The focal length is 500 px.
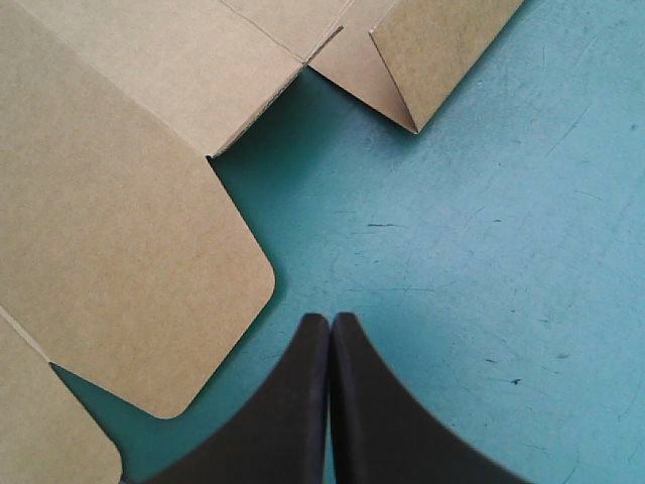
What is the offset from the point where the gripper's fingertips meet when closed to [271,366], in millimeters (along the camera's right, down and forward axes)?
(-34, 65, 206)

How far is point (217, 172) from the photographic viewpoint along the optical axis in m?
0.36

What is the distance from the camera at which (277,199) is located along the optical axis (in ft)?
1.15

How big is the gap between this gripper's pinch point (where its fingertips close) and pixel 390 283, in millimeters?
212

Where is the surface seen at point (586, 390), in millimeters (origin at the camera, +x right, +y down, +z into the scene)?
(161, 105, 306)

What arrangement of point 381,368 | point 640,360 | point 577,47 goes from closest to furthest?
point 381,368 → point 640,360 → point 577,47

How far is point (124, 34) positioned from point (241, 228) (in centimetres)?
17.8

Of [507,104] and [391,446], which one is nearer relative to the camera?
[391,446]

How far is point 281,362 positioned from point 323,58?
0.999 feet

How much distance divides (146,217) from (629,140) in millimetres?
328

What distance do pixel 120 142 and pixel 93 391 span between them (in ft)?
0.57

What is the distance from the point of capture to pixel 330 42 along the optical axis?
0.36m

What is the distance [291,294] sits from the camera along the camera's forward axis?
33.6cm

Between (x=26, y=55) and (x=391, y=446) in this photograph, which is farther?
(x=26, y=55)

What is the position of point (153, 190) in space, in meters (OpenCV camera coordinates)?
(-0.117, -0.020, 0.349)

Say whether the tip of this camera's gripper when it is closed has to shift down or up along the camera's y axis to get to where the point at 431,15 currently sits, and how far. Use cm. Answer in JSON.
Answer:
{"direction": "up", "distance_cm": 14.1}

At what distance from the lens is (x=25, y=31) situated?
38.2 cm

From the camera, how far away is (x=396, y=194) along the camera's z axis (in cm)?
34.1

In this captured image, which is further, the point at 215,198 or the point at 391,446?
the point at 215,198

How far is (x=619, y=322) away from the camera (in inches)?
12.24

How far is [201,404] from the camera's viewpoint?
0.33m

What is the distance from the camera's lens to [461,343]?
1.044ft

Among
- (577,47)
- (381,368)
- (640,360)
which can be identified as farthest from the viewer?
(577,47)

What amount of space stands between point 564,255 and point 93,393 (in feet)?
1.06

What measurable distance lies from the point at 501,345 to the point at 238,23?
0.960 ft

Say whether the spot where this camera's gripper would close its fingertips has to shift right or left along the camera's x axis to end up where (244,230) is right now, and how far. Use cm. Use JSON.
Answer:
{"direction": "left", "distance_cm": 5.3}

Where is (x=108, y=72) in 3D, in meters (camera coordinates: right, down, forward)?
(-0.157, -0.108, 0.369)
